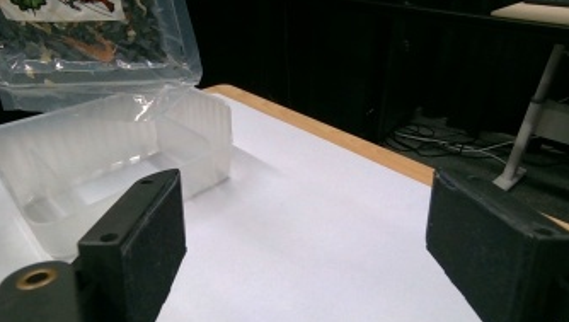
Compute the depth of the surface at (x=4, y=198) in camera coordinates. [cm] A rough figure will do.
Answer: 42 centimeters
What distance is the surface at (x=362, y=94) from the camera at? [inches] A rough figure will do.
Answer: 66 inches
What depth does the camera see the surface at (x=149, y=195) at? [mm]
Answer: 83 millimeters
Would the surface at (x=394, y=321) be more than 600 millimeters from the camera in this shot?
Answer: No
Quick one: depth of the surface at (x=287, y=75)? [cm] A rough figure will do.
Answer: 166 centimeters
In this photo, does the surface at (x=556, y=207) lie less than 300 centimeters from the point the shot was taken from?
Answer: Yes
